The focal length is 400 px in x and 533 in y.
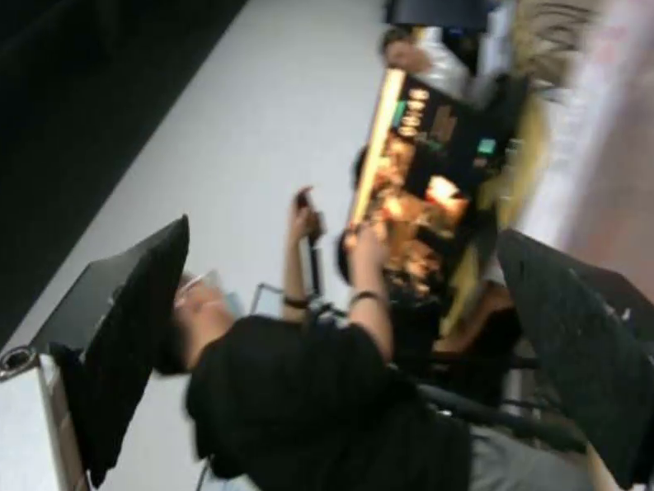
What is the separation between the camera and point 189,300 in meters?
0.953

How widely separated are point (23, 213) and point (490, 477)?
10.183ft

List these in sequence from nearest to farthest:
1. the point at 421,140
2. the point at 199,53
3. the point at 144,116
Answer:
1. the point at 421,140
2. the point at 144,116
3. the point at 199,53

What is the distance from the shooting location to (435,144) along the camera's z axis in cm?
110.3

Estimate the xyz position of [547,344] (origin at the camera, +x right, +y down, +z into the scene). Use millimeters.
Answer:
(57, 19, 105)

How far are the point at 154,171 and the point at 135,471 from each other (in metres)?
1.903

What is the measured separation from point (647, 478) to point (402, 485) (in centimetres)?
71.8

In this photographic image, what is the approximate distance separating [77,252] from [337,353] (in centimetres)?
302.4

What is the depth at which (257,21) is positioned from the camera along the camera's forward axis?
14.756 ft

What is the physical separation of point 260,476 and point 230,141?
3.231m

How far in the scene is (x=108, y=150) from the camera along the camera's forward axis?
327.8 centimetres

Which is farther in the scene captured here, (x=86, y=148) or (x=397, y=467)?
(x=86, y=148)

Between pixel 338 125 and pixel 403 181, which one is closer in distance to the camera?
pixel 403 181

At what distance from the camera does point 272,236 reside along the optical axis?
332.6 centimetres

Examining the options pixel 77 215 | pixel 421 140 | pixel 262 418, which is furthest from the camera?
pixel 77 215

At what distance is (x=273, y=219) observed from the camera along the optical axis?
3.391m

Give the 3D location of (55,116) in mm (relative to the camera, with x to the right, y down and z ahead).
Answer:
(-1980, -705, 2822)

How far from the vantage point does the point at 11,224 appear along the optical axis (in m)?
2.577

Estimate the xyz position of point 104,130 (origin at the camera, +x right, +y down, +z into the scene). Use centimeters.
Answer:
(-184.4, -71.3, 323.2)

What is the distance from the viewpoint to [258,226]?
10.985ft

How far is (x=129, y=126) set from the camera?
347.5 centimetres

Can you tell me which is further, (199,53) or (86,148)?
(199,53)

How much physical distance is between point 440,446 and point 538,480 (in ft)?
0.623
